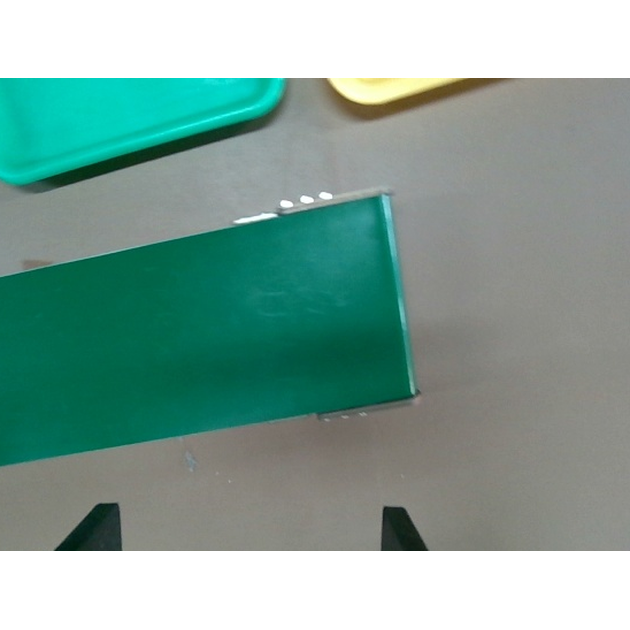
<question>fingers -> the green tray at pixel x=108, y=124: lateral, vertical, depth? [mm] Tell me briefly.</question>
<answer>134 millimeters left, 228 millimeters up and 234 millimeters forward from the fingertips.</answer>
